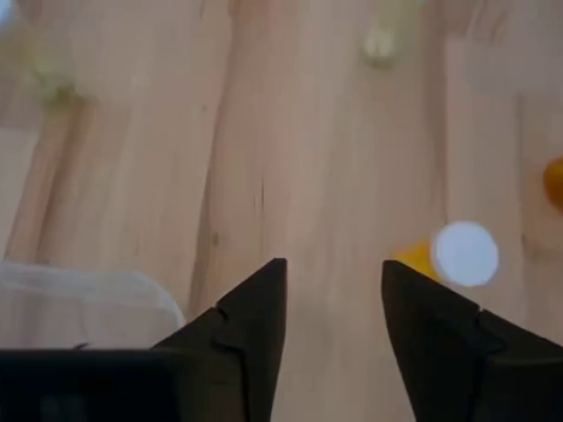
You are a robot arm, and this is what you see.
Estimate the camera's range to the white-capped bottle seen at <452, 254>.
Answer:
14.5 cm.
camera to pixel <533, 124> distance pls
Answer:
23.5 cm.
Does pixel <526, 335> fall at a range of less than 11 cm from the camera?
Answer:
Yes.
